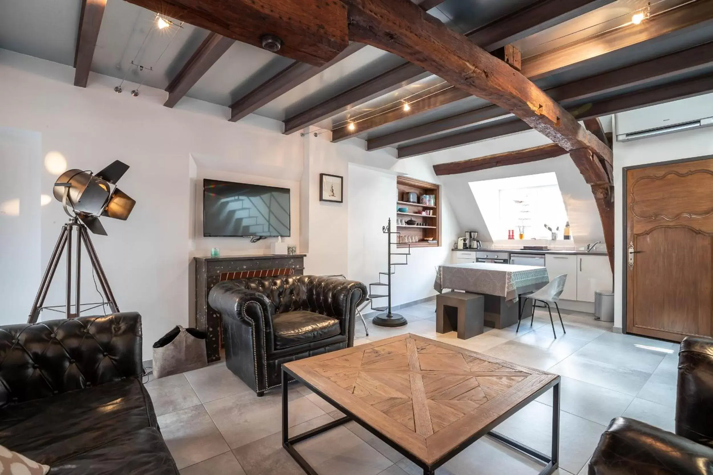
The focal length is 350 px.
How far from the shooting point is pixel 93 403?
60.6 inches

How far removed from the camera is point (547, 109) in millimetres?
2881

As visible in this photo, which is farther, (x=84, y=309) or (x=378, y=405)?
(x=84, y=309)

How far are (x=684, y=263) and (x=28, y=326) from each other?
18.7 ft

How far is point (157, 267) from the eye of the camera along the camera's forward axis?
3193mm

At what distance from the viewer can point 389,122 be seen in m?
3.75

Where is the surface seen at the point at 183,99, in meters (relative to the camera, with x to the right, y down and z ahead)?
(-1.68, -1.35, 3.36)

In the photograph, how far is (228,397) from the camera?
2.58m

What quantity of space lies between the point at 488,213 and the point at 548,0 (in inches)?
200

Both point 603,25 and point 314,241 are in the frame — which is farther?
point 314,241

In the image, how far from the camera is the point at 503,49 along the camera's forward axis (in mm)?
2463

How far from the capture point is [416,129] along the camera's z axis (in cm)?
429

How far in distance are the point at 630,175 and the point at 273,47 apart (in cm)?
464

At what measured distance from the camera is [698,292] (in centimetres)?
376

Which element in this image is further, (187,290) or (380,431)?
(187,290)

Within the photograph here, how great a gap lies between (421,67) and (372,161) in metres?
2.78

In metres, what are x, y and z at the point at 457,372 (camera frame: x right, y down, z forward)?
(0.54, 0.72, 1.84)

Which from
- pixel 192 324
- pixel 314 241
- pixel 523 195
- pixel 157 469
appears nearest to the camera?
pixel 157 469

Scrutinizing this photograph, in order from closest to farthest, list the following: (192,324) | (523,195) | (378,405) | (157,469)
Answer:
(157,469) → (378,405) → (192,324) → (523,195)

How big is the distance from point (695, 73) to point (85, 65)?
4797 mm

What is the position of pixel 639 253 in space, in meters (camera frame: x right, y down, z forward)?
(3.43, 0.19, 4.19)

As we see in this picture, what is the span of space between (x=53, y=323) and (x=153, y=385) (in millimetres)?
1222

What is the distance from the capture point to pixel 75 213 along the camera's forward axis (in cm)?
250
